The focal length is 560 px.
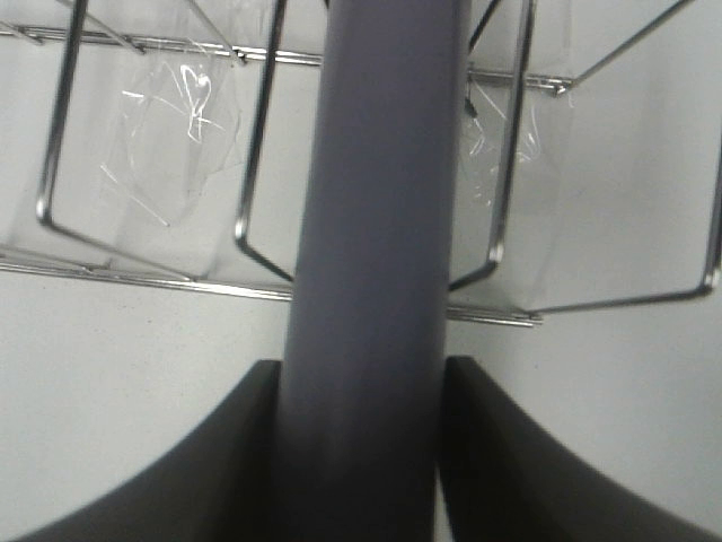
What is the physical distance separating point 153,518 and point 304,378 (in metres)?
0.038

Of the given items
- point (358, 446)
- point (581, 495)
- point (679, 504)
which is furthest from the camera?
point (679, 504)

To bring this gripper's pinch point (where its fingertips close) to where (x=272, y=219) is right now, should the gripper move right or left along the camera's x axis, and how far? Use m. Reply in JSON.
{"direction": "left", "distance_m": 0.032}

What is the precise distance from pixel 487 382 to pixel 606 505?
0.038 metres

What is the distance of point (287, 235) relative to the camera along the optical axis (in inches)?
7.93

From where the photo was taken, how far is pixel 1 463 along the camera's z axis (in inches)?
7.85

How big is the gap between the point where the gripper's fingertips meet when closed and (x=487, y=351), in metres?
0.088

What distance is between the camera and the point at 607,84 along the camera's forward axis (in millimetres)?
201

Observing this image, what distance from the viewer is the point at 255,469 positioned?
0.289 ft

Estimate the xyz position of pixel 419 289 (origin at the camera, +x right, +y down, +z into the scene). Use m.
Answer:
(0.010, 0.007, 0.099)

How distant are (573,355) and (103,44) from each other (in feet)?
0.661

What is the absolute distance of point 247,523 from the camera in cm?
8.3

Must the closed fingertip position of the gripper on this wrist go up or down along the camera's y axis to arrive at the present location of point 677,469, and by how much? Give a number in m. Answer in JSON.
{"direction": "down", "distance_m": 0.042}

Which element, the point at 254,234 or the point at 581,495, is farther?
the point at 254,234

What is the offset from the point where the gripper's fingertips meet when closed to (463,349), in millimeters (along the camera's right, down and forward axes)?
(35, 3, 77)

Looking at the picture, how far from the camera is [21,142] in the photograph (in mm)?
207

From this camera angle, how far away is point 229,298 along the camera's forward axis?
201 millimetres

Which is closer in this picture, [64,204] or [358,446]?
[358,446]

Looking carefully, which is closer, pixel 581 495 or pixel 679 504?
pixel 581 495

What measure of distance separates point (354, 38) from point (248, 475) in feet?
0.252

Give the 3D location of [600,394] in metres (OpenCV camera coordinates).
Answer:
(0.082, 0.049, 0.194)

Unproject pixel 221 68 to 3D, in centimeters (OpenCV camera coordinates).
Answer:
(-5.1, -6.6, 20.6)

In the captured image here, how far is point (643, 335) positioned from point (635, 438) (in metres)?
0.035

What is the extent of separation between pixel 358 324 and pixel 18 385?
163 millimetres

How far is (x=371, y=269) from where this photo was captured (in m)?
0.097

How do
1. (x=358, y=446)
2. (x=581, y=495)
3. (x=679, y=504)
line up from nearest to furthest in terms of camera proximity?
(x=581, y=495)
(x=358, y=446)
(x=679, y=504)

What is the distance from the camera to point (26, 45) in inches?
8.24
